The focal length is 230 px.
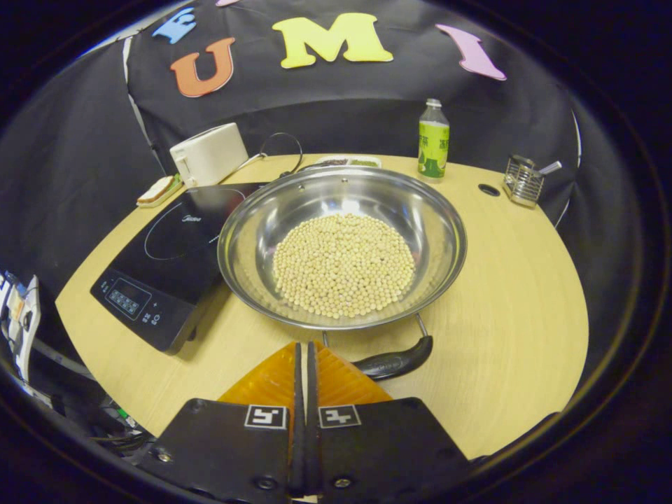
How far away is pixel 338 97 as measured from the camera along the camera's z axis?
1.813 feet

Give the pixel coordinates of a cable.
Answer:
[299,161]

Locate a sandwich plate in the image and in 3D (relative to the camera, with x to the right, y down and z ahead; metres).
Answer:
(156,190), at (-0.520, -0.216, 0.486)

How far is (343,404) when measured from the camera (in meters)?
0.076

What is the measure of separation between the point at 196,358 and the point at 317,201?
0.292 metres

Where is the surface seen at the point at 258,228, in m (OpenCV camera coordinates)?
(-0.104, -0.037, 0.290)

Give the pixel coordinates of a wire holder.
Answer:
(521, 180)

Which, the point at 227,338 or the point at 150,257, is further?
the point at 150,257

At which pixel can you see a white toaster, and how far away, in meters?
[208,154], 0.452 meters

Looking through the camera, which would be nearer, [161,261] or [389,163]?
[161,261]

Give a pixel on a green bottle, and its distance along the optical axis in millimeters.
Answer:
[432, 140], 369 millimeters

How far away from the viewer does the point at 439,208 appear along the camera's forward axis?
0.253 meters

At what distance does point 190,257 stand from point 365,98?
0.690 metres

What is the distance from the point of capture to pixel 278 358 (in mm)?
115

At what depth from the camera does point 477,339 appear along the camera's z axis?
0.640 ft

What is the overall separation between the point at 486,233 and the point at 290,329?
34.4 centimetres

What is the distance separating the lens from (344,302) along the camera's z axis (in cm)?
23.4

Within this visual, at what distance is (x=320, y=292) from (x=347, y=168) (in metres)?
0.204

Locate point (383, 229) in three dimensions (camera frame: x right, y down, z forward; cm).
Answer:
(6.7, -3.5, 30.5)

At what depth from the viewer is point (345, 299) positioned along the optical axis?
0.237m

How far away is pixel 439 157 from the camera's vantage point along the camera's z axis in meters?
0.394

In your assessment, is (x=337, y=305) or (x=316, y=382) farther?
(x=337, y=305)

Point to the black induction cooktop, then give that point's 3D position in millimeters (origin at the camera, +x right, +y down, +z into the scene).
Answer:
(170, 262), at (-217, 15, 239)
